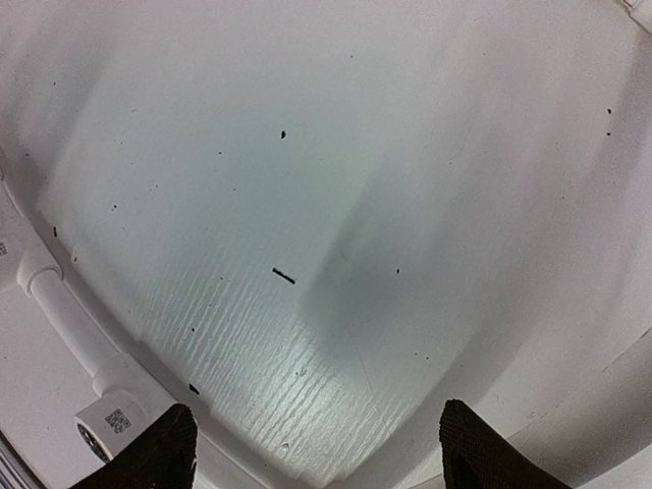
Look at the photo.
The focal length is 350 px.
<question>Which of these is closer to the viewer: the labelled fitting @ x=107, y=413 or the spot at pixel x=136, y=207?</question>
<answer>labelled fitting @ x=107, y=413</answer>
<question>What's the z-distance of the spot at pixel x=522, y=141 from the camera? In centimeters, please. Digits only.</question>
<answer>15.9</answer>
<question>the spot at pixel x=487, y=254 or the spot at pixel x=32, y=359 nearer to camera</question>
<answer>spot at pixel x=487, y=254</answer>
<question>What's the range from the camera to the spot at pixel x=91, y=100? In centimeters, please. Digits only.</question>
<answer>21.9</answer>
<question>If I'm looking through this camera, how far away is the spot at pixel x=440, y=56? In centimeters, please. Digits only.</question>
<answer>16.9</answer>
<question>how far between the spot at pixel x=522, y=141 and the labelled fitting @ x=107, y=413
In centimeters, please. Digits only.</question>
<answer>25.1</answer>
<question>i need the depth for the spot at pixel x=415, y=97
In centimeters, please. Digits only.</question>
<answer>17.1</answer>
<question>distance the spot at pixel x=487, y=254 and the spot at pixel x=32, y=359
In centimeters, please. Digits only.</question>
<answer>35.2</answer>
